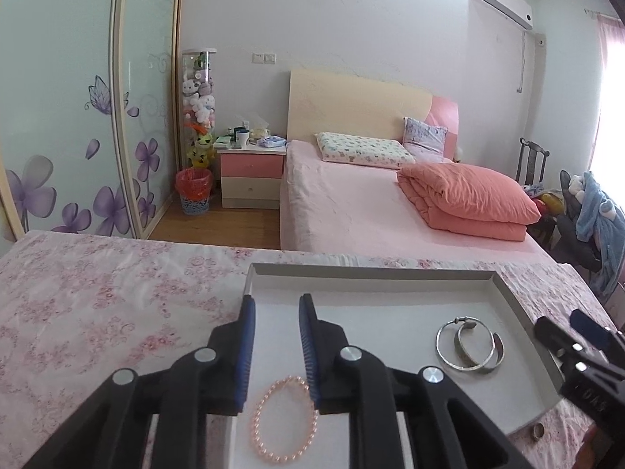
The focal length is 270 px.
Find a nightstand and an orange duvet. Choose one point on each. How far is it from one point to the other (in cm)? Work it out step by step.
Nightstand: pixel (252, 171), depth ≈ 182.3 cm
Orange duvet: pixel (463, 199), depth ≈ 93.4 cm
Difference in the image plane ≈ 99.3 cm
Depth difference = 182.3 - 93.4 = 88.9 cm
Straight-line distance = √(difference in the image plane² + depth difference²) = √(99.3² + 88.9²) = 133.3 cm
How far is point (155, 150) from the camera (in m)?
1.643
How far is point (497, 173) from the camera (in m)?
1.068
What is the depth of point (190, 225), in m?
1.761
